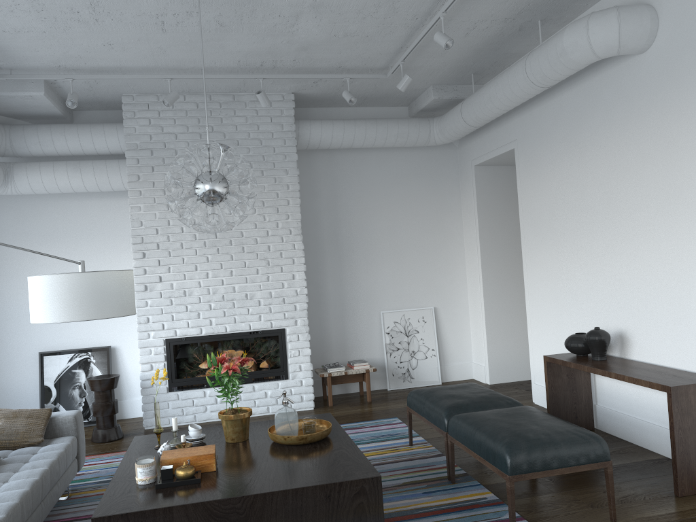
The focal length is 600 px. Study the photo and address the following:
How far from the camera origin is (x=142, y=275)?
5.78 m

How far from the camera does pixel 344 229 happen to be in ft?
22.3

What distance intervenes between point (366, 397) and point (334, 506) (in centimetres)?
365

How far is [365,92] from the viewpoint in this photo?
630 centimetres

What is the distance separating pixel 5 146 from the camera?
223 inches

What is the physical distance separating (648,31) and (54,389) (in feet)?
19.7

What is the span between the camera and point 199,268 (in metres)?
5.88

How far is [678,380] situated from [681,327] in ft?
1.51

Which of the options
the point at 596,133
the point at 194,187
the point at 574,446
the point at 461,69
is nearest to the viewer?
the point at 574,446

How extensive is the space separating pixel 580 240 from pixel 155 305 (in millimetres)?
3884

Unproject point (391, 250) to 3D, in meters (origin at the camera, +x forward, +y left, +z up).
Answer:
(6.91, -0.50, 0.12)

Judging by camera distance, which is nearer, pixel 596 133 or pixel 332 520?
pixel 332 520

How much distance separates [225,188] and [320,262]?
3.16 meters

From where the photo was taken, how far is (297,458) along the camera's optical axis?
3240 mm

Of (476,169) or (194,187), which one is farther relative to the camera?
(476,169)

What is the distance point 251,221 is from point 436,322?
2.48 metres

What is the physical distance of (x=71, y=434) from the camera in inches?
162

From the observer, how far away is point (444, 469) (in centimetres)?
405

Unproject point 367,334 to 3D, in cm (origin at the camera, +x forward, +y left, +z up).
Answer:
(683, -22, -83)

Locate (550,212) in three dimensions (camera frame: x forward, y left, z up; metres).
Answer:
(5.24, -1.76, 0.42)

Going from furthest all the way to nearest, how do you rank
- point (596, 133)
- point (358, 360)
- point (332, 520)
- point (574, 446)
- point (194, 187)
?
point (358, 360) → point (596, 133) → point (194, 187) → point (574, 446) → point (332, 520)

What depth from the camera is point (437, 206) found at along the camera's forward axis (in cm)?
704

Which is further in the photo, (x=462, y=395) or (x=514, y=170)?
(x=514, y=170)
